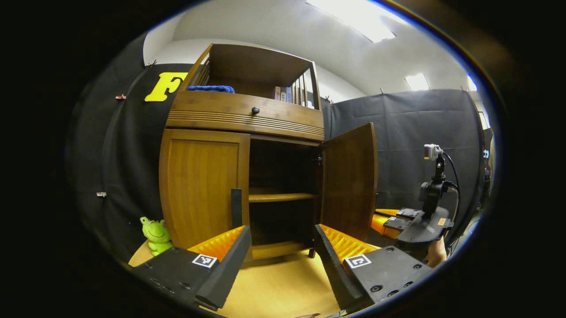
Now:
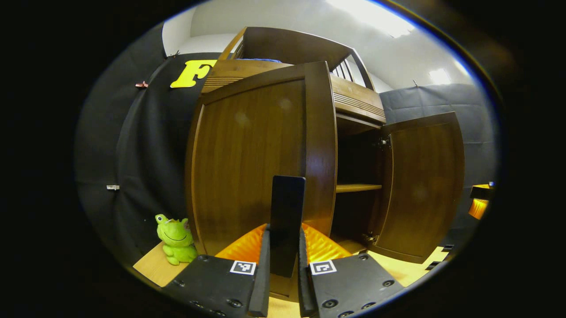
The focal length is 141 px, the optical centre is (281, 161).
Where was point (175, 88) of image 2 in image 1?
[149, 101]
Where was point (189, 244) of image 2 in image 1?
[168, 240]
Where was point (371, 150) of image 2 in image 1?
[311, 165]
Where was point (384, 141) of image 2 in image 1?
[319, 157]
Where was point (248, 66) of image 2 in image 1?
[202, 99]
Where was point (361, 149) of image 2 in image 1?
[303, 162]
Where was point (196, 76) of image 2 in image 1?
[168, 89]
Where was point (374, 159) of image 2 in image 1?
[312, 171]
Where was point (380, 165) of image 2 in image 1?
[316, 177]
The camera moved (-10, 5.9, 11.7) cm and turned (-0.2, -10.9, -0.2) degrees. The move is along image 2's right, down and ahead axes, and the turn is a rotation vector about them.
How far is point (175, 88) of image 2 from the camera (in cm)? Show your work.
Same point in image 1: (149, 101)
Lens distortion: too large to triangulate
Depth by eye ≈ 58.8 cm
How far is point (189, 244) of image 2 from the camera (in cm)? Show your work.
Same point in image 1: (168, 240)
Lens distortion: too large to triangulate
Depth by eye ≈ 31.9 cm
